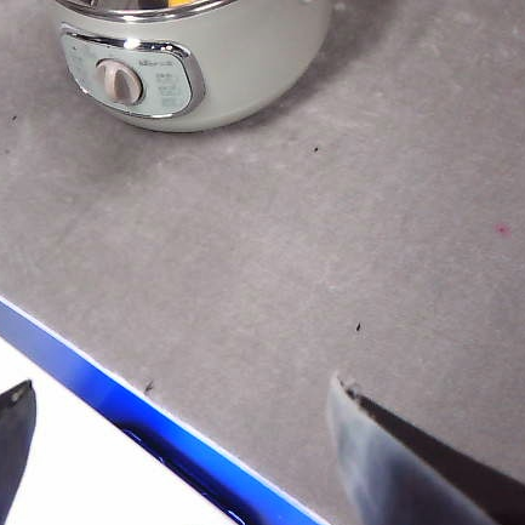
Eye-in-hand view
Follow the gripper's pointing line: does it get within 4 cm of the knob? No
Would the hand remain short of the knob following a 18 cm forward move along its axis? Yes
